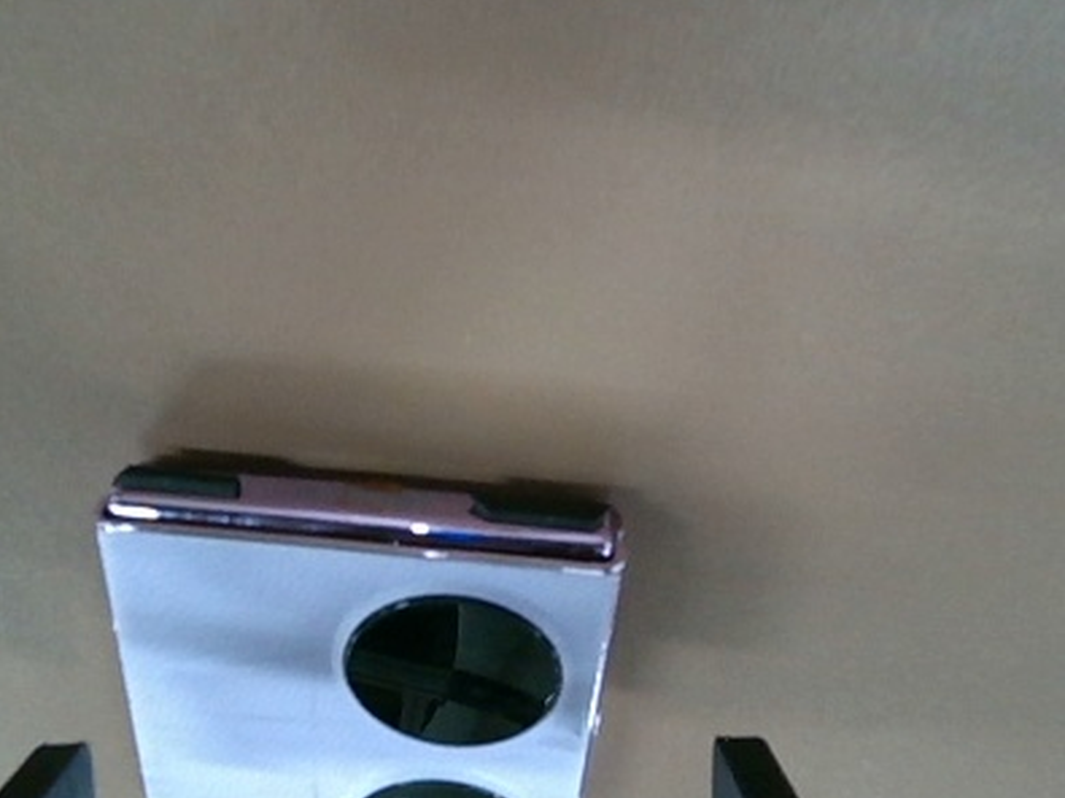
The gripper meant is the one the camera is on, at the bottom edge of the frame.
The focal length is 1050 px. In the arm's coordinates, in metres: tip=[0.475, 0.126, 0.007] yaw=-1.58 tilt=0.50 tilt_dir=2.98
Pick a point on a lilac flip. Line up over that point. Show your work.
Lilac flip: at (357, 688)
Where the gripper would land: (409, 756)
Gap right in the image ~ -0.007 m
Gap up in the image ~ 0.015 m
Image right, in the arm's axes = (cos(yaw), sin(yaw)) = (cos(-1.58), sin(-1.58)) = (-0.009, -1.000)
Image up, in the arm's axes = (-sin(yaw), cos(yaw)) = (1.000, -0.009)
Move = gap right * image right + gap up * image up = -0.007 * (-0.009, -1.000) + 0.015 * (1.000, -0.009) = (0.015, 0.007) m
New position = tip + move = (0.475, 0.126) + (0.015, 0.007) = (0.490, 0.133) m
Distance to move = sqrt(0.015**2 + 0.007**2) = 0.017 m
Lined up already (within 0.02 m)? 0.017 < 0.02, so yes
